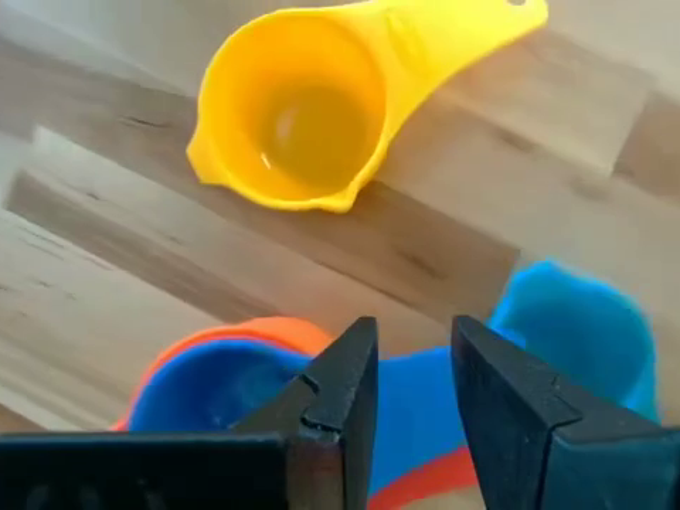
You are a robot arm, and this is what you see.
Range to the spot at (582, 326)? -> 16.1 cm
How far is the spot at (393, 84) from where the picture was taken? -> 16.2 cm
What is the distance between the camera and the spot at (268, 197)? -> 17.3 cm
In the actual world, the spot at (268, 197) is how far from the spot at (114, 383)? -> 12.9 cm
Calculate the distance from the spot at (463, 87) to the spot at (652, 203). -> 9.3 cm
